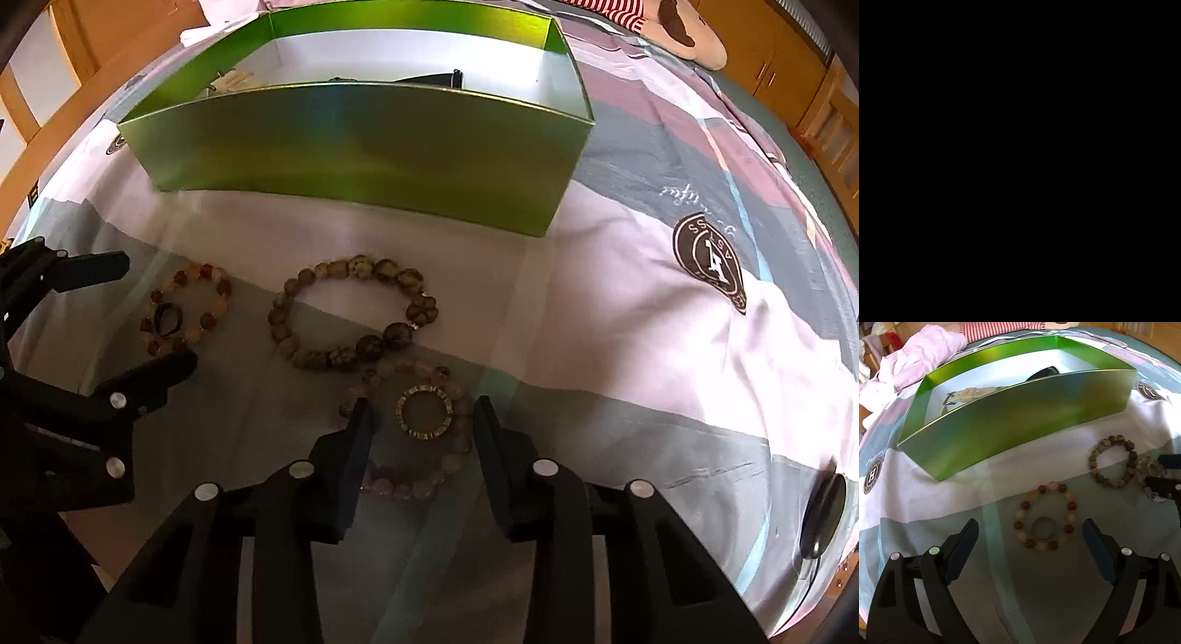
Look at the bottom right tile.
Prompt: Between the surface at x=949, y=445 and the surface at x=1045, y=591, what's closest to the camera?
Response: The surface at x=1045, y=591

Prompt: What's the distance from my viewpoint to the surface at x=1048, y=535?
Response: 11.7 cm

Prompt: Can you see whether the surface at x=970, y=454 or the surface at x=1106, y=556 is farther from the camera?
Response: The surface at x=970, y=454

Prompt: depth from camera for the surface at x=1052, y=524
Response: 12.0 cm

Prompt: How far from the camera would you say the surface at x=1150, y=464 is?
Response: 12.4 cm

